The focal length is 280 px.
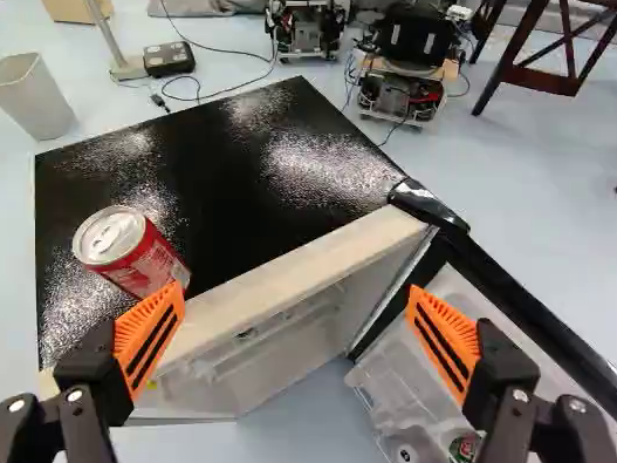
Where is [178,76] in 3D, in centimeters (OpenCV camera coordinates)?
(-98.9, -117.8, 209.1)

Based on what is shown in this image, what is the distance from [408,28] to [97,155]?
1.44 m

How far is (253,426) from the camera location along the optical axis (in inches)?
35.13

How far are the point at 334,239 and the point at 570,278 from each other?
1420 mm

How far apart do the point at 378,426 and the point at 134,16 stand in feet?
12.69

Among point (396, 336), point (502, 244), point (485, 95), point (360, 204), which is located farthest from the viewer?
point (485, 95)

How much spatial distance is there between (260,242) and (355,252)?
112mm

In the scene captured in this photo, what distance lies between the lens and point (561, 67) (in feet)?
7.25

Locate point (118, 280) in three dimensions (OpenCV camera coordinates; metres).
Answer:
(-0.152, 0.039, 0.219)

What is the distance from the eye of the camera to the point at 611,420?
26.9 cm

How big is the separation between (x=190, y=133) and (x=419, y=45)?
53.60 inches

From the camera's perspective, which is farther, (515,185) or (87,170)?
(515,185)

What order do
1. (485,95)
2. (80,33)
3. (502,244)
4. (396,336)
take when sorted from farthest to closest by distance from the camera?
1. (80,33)
2. (485,95)
3. (502,244)
4. (396,336)

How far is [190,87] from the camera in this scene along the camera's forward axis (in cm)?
201.4

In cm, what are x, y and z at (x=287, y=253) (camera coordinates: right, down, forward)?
(-2.4, 2.6, 32.4)

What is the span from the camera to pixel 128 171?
0.39 m

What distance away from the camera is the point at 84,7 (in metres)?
2.48

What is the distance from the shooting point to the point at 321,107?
485 mm

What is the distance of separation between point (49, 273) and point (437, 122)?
200.6 cm

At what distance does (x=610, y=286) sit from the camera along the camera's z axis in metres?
1.20

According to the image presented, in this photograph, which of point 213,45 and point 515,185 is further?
point 213,45

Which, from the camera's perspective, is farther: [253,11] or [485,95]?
[253,11]

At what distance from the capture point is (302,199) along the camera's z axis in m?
0.37
